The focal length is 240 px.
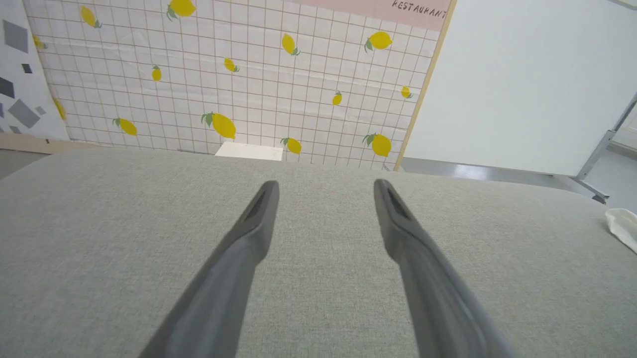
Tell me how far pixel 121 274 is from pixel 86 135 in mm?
993

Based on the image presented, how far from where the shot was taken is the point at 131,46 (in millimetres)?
731

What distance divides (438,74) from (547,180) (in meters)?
0.929

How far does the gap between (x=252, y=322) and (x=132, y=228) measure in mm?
167

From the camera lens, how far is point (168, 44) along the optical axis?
2.408ft

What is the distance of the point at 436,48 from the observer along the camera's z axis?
0.780m

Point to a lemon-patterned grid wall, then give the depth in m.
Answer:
[223, 75], 0.790 m

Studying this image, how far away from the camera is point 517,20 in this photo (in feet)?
2.900

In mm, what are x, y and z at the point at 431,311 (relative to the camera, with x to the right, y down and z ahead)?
(28, 35, 60)

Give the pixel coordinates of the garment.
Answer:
[622, 225]

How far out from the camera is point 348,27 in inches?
28.96

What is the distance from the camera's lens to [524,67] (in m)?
0.976

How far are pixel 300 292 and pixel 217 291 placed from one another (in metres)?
0.169

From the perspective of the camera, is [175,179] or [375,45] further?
[375,45]

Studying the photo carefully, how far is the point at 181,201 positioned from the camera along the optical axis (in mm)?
294

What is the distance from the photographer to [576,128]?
1129mm

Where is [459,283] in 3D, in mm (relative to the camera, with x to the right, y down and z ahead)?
(37, 30, 64)

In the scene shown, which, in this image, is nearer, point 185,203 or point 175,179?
point 185,203
